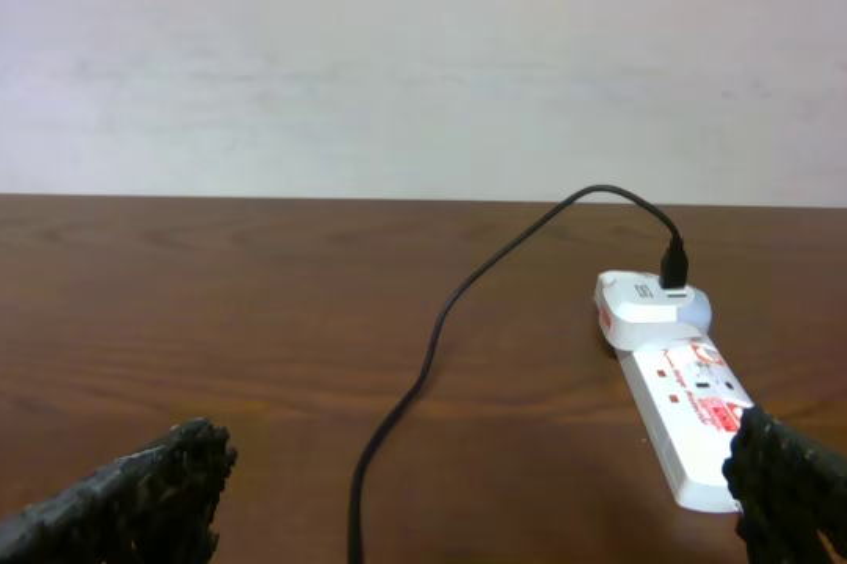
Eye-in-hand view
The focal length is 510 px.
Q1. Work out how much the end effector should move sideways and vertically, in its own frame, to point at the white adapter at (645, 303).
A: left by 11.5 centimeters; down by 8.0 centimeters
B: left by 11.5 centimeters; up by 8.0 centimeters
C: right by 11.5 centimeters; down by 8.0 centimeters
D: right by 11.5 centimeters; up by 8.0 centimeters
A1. C

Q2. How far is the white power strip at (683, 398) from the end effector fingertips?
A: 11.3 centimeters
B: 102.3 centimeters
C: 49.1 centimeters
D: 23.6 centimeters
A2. D

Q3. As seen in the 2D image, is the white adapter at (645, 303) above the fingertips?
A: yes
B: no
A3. A

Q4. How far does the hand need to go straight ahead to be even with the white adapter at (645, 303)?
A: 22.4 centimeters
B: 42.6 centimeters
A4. A

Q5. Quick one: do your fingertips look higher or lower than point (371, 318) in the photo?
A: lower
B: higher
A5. A

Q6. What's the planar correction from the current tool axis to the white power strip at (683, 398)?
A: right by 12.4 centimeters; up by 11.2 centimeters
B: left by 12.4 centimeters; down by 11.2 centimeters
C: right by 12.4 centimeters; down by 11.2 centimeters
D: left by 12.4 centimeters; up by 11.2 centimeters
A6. C

